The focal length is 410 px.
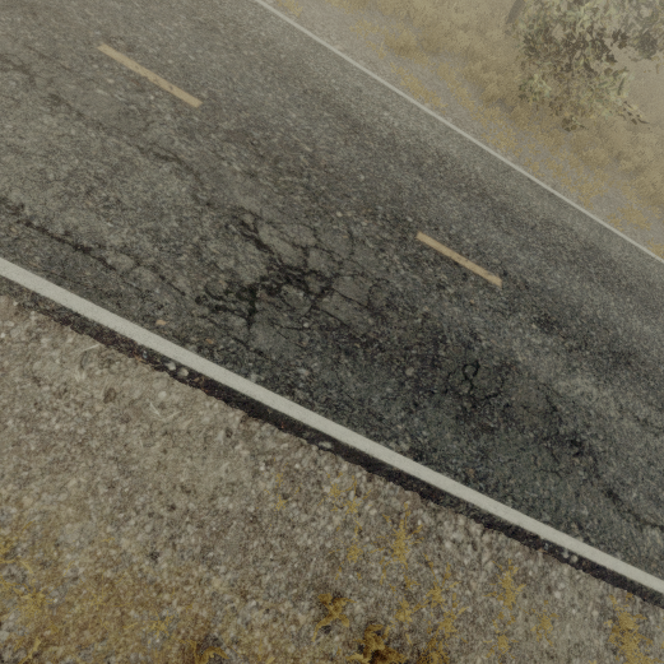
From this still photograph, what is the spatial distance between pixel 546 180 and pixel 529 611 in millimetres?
8742

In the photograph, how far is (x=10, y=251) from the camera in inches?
192

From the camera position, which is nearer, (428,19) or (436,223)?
(436,223)

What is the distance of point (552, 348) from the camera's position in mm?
6924

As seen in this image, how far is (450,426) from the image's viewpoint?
5792 millimetres

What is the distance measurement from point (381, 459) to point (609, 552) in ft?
12.4

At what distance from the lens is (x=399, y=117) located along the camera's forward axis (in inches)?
319

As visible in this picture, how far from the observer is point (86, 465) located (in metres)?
4.50

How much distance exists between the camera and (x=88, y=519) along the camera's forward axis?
4.34 m

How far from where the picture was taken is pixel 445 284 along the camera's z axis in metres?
6.67

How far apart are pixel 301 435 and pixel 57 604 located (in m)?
2.70

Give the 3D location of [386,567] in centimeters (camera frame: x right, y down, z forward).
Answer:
(68, 281, 504)

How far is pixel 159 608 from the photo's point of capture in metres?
4.27

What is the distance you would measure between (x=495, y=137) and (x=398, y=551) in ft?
30.0

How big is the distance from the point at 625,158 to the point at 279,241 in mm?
11375

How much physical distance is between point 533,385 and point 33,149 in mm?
7845

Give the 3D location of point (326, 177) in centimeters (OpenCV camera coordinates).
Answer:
(-7, -260, 671)

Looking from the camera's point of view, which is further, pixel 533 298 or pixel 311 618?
pixel 533 298

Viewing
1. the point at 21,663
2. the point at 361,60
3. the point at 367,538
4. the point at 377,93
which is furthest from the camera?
the point at 361,60

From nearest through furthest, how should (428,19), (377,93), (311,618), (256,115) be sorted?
(311,618)
(256,115)
(377,93)
(428,19)

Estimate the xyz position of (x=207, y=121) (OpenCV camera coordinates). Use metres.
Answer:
(-1.94, -3.31, 6.34)

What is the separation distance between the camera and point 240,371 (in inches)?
204

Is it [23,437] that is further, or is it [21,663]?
[23,437]
